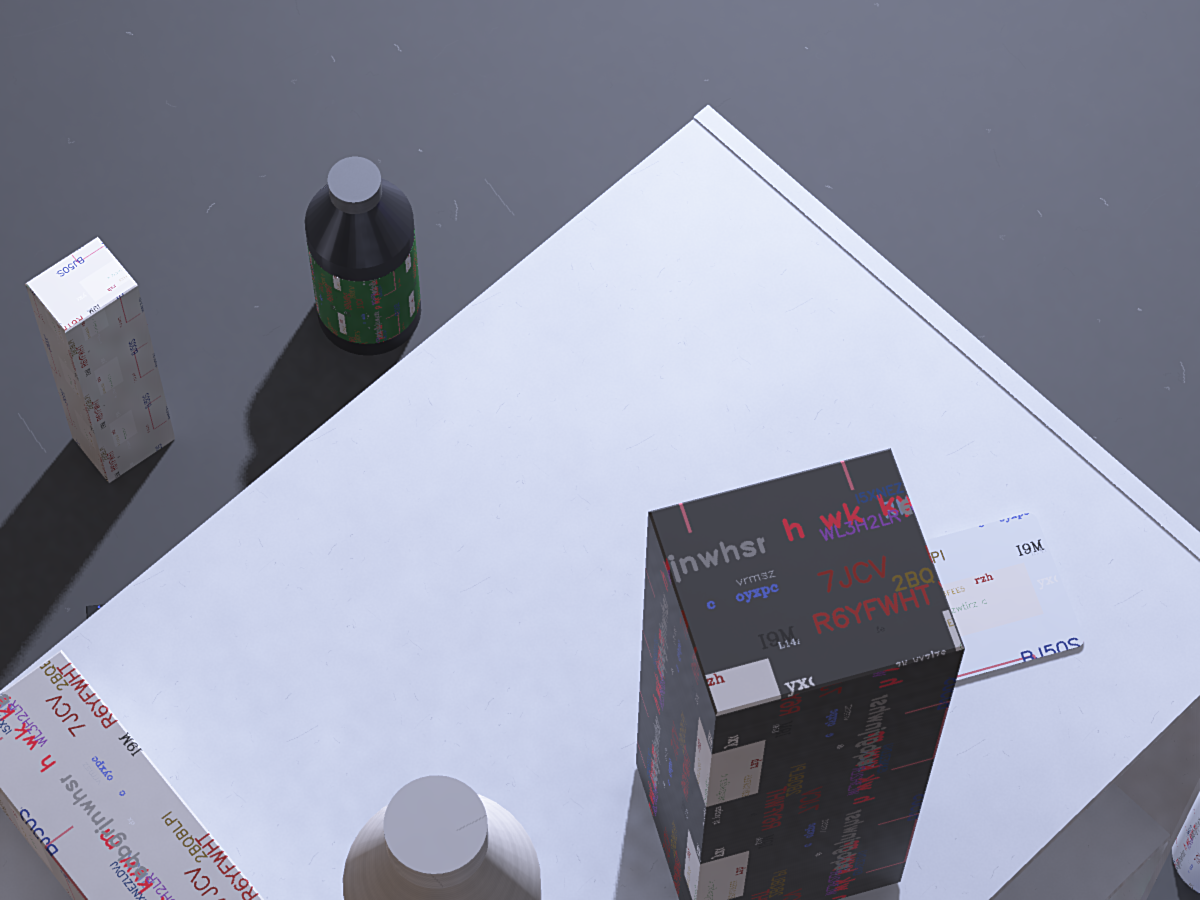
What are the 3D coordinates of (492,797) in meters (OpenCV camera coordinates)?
(-0.037, 0.119, 1.111)

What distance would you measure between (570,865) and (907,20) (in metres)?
1.056

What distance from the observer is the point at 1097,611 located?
1.144 meters

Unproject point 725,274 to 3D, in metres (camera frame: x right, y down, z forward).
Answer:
(0.047, -0.065, 1.204)

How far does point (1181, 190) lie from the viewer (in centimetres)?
199.6

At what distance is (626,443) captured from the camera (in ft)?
3.846

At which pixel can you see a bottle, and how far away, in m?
[363, 259], 1.844 m

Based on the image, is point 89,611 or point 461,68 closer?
point 89,611

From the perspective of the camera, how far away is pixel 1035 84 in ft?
6.661

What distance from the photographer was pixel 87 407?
1814mm

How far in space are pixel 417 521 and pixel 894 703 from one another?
0.269 meters

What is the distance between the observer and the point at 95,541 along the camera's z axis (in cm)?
188.5

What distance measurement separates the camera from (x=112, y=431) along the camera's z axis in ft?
6.087

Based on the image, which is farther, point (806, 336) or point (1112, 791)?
point (1112, 791)

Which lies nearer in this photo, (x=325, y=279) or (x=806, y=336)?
(x=806, y=336)

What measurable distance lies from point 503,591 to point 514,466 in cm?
4.9

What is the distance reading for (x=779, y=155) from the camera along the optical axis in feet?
6.580

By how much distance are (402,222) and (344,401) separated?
132 millimetres
